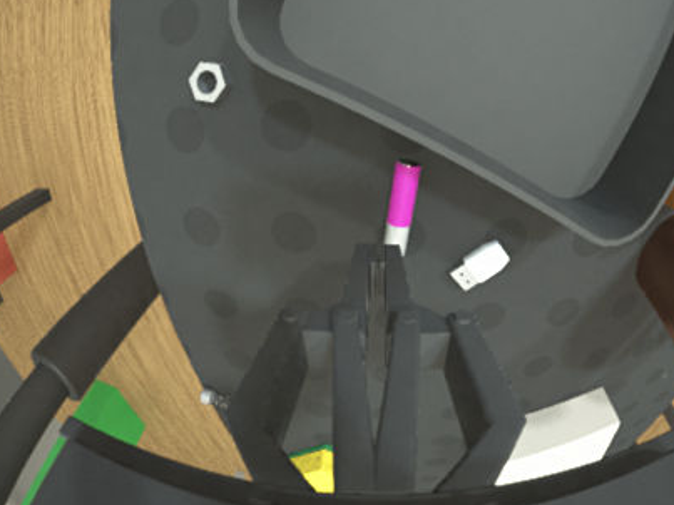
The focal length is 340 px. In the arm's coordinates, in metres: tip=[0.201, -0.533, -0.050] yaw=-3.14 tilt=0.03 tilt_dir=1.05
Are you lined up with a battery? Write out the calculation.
Battery: at (402, 203)
Where the gripper would land: (379, 226)
Offset right in the image ≈ 0.010 m
Offset up in the image ≈ 0.017 m
Image right, in the arm's axes = (cos(yaw), sin(yaw)) = (cos(-3.14), sin(-3.14)) = (-1.000, -0.002)
Image up, in the arm's axes = (-sin(yaw), cos(yaw)) = (0.002, -1.000)
Move = offset right × image right + offset up × image up = 0.010 × (-1.000, -0.002) + 0.017 × (0.002, -1.000) = (-0.010, -0.017) m
New position = tip + move = (0.201, -0.533) + (-0.010, -0.017) = (0.191, -0.550) m
Length of the move = √((-0.010)² + (-0.017)²) = 0.01972 m
Lined up (within 0.02 m)? 0.01972 < 0.02, so yes
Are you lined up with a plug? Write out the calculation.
Plug: at (480, 265)
Where the gripper would land: (379, 226)
Offset right in the image ≈ 0.049 m
Offset up in the image ≈ -0.015 m
Image right, in the arm's axes = (cos(yaw), sin(yaw)) = (cos(-3.14), sin(-3.14)) = (-1.000, -0.002)
Image up, in the arm's axes = (-sin(yaw), cos(yaw)) = (0.002, -1.000)
Move = offset right × image right + offset up × image up = 0.049 × (-1.000, -0.002) + (-0.015) × (0.002, -1.000) = (-0.049, 0.015) m
New position = tip + move = (0.201, -0.533) + (-0.049, 0.015) = (0.152, -0.518) m
Length of the move = √((-0.049)² + 0.015²) = 0.051 m
Lined up (within 0.02 m)? 0.051 ≥ 0.02, so no
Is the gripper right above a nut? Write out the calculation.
Nut: at (201, 81)
Where the gripper would land: (379, 226)
Offset right in the image ≈ -0.079 m
Offset up in the image ≈ 0.070 m
Image right, in the arm's axes = (cos(yaw), sin(yaw)) = (cos(-3.14), sin(-3.14)) = (-1.000, -0.002)
Image up, in the arm's axes = (-sin(yaw), cos(yaw)) = (0.002, -1.000)
Move = offset right × image right + offset up × image up = -0.079 × (-1.000, -0.002) + 0.070 × (0.002, -1.000) = (0.079, -0.070) m
New position = tip + move = (0.201, -0.533) + (0.079, -0.070) = (0.280, -0.603) m
Length of the move = √(0.079² + (-0.070)²) = 0.106 m
Lined up (within 0.02 m)? 0.106 ≥ 0.02, so no
